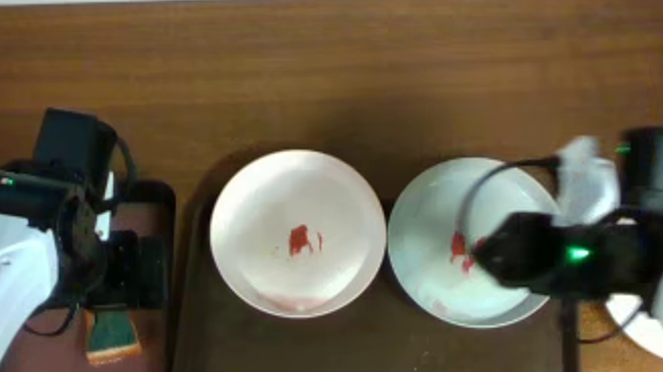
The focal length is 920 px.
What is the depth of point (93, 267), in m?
0.727
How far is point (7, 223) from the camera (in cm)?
57.9
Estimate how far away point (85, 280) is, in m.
0.726
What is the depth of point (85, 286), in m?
0.738
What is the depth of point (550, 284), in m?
0.777
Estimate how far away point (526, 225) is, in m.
0.775
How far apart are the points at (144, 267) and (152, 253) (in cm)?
1.7
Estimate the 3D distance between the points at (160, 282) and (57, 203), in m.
0.213
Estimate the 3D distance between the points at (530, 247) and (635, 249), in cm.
14.0
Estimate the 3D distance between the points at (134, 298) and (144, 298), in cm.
2.2
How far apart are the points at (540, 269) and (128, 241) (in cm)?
34.8
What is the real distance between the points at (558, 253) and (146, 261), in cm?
34.9
